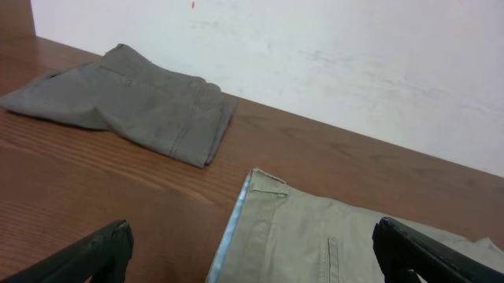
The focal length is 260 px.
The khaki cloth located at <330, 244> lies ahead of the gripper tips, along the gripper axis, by 14.9 centimeters.
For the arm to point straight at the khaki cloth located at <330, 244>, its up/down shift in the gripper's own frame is 17.2 centimeters down.
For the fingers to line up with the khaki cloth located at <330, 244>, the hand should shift 9.1 centimeters to the right.
